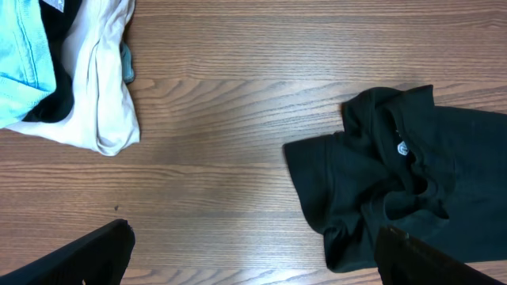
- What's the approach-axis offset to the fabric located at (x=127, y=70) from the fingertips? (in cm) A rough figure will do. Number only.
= 28
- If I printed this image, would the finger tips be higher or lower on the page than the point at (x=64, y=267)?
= higher
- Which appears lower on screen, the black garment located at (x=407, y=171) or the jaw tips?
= the jaw tips
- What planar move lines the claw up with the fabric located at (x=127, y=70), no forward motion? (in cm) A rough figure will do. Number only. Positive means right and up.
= (-17, 1)
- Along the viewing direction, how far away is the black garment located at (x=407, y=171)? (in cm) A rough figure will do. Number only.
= 36
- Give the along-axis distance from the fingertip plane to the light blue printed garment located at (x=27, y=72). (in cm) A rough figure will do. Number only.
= 18
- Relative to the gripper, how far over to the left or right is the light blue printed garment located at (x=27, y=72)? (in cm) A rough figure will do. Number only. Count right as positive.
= -22
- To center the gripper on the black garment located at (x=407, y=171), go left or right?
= right
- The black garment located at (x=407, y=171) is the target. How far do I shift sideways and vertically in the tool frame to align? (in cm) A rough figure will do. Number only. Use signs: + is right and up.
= (22, -12)
